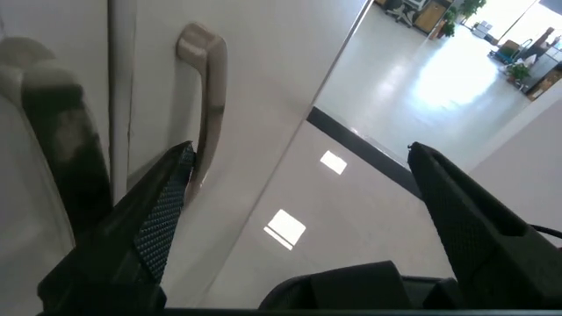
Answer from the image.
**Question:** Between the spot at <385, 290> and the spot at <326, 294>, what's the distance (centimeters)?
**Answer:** 4.5 cm

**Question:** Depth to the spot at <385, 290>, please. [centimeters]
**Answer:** 21.6 cm

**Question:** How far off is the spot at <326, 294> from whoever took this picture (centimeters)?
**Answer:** 21.9 cm

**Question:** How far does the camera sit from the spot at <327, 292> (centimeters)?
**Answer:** 22.0 cm

